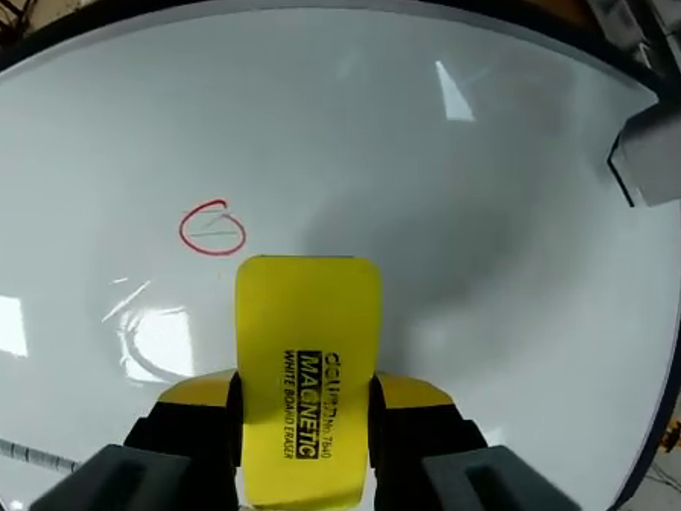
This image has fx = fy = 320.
Grasp planning: width of the red circle, in cm? Just the number. 3.1
Which of the two, the red circle or the eraser, is further from the camera? red circle
